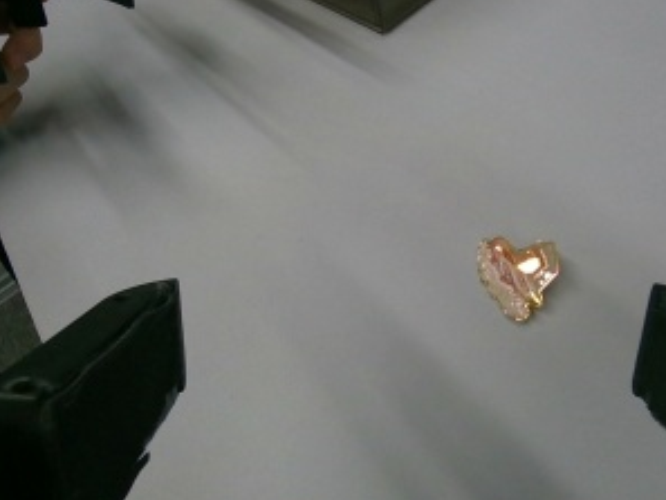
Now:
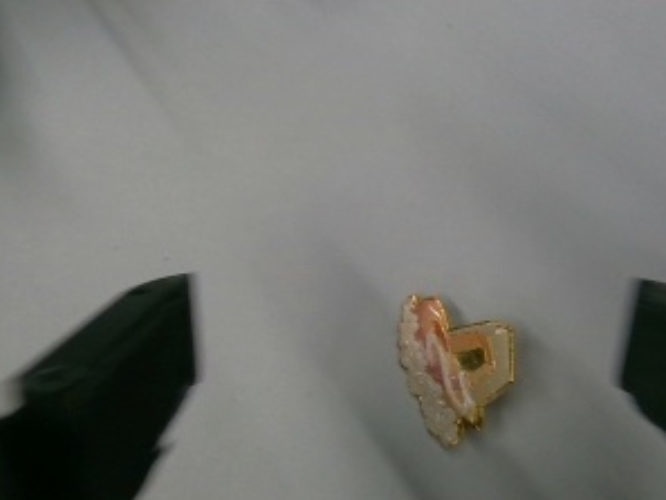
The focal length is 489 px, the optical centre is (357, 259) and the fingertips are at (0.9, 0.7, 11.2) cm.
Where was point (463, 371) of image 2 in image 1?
[526, 274]
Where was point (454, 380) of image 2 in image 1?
[521, 280]
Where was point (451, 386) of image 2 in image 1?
[519, 284]
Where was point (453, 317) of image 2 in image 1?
[515, 244]
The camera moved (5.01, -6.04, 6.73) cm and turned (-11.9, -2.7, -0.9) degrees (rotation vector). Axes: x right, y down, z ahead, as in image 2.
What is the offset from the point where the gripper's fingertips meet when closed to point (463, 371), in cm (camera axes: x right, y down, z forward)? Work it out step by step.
Match in image 1: (526, 274)
Lens distortion: small
With the camera's turn undone = (526, 274) rotated by (11.9, 2.7, 0.9) degrees = (556, 174)
Shift in y = 174 - 371 = -197 px
Pixels from centre = 174 - 259 = -85 px
Depth = (focal length · move down - pixels from centre · move ahead) / shift = (489 · (-6.04) - (-85) · 6.73) / (-197) = (-2953.56 - (-572.05)) / (-197) = -2381.51 / (-197) = 12.1 cm
Right of the camera = (x - centre x) · depth / focal length = (463 - 357) · 12.1 / 489 = 2.6 cm
Down from the camera = (y - centre y) · depth / focal length = (371 - 259) · 12.1 / 489 = 2.8 cm
Offset = (right, down, depth) - fingertips = (2.6, 2.8, 12.1) - (0.9, 0.7, 11.2) = (1.7, 2.1, 0.9) cm
Between the fingers? no
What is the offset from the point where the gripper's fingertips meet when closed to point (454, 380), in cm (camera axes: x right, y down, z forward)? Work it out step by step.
Match in image 1: (521, 280)
Lens distortion: small
With the camera's turn undone = (521, 280) rotated by (11.9, 2.7, 0.9) degrees = (550, 180)
Shift in y = 180 - 380 = -200 px
Pixels from centre = 180 - 259 = -79 px
Depth = (focal length · move down - pixels from centre · move ahead) / shift = (489 · (-6.04) - (-79) · 6.73) / (-200) = (-2953.56 - (-531.67)) / (-200) = -2421.89 / (-200) = 12.1 cm
Right of the camera = (x - centre x) · depth / focal length = (454 - 357) · 12.1 / 489 = 2.4 cm
Down from the camera = (y - centre y) · depth / focal length = (380 - 259) · 12.1 / 489 = 3.0 cm
Offset = (right, down, depth) - fingertips = (2.4, 3.0, 12.1) - (0.9, 0.7, 11.2) = (1.5, 2.3, 0.9) cm
Between the fingers? no
